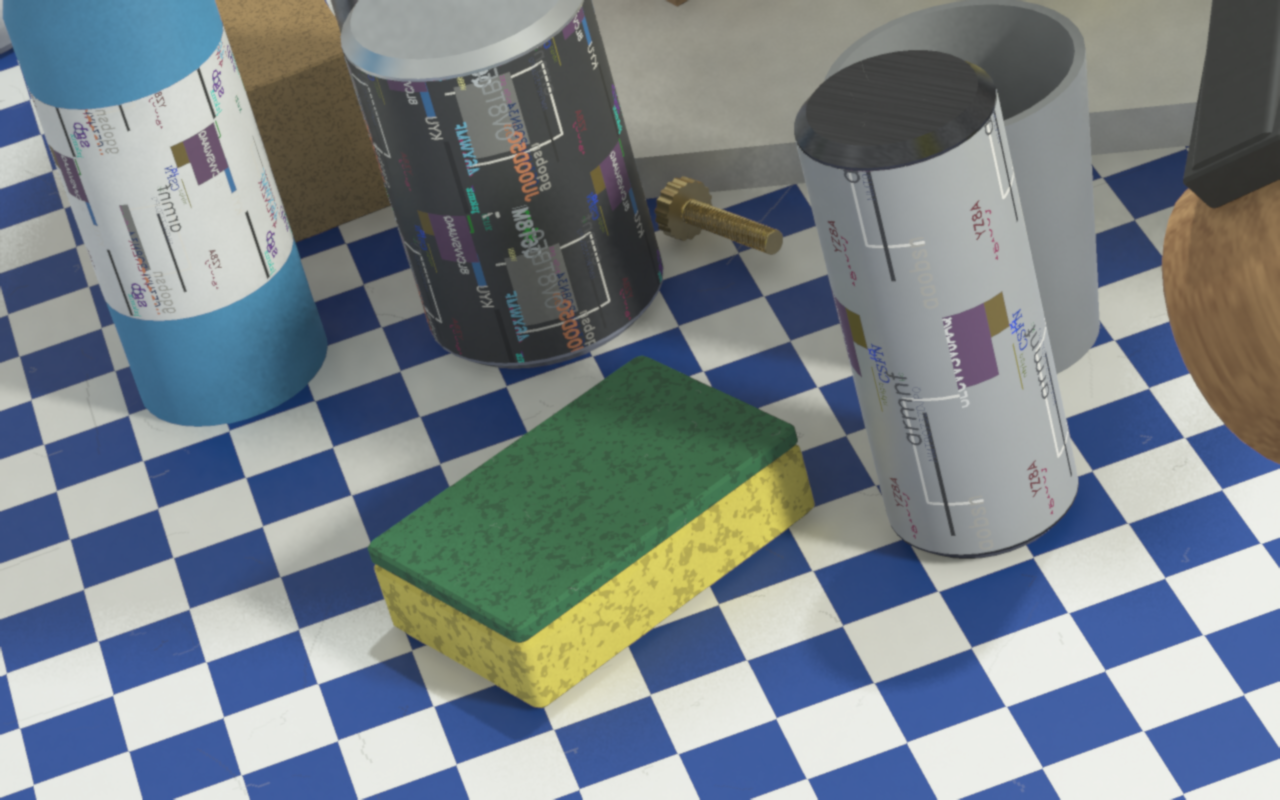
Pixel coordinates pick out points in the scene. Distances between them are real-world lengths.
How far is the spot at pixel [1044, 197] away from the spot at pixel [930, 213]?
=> 0.097m
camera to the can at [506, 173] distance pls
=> 1.202m
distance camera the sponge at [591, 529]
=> 1.121m
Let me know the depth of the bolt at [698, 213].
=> 1.272m
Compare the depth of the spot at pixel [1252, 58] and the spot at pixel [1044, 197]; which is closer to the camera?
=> the spot at pixel [1252, 58]
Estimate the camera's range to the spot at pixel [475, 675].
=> 1.130m
